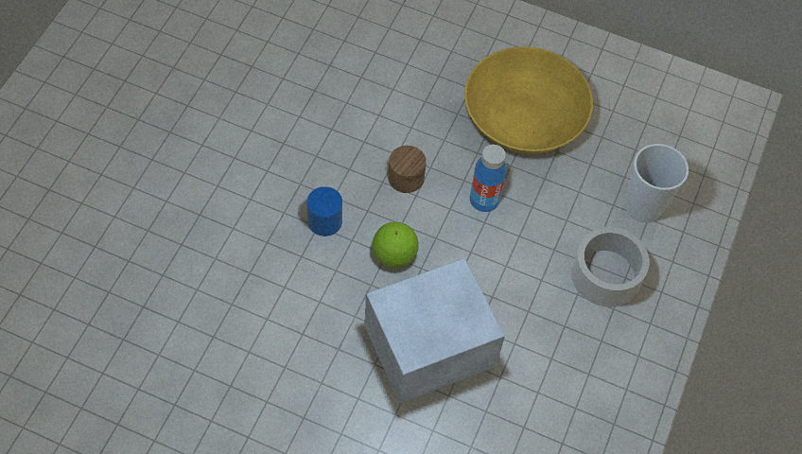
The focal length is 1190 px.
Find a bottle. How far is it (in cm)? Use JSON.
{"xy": [488, 179], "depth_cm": 155.2}
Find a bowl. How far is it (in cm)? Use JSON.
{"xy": [528, 99], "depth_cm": 171.4}
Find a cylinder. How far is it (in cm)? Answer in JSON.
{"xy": [324, 211], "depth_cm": 155.1}
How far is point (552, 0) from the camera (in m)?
3.02
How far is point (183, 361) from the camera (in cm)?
149.1
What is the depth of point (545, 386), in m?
1.50
